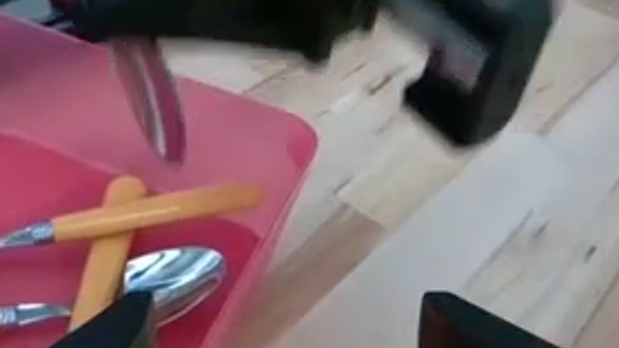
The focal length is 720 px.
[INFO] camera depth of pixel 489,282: 36.4 centimetres
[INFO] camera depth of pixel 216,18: 20.3 centimetres
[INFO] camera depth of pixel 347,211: 38.2 centimetres
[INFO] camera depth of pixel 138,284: 29.2 centimetres
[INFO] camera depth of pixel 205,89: 32.4 centimetres
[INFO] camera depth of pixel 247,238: 34.3 centimetres
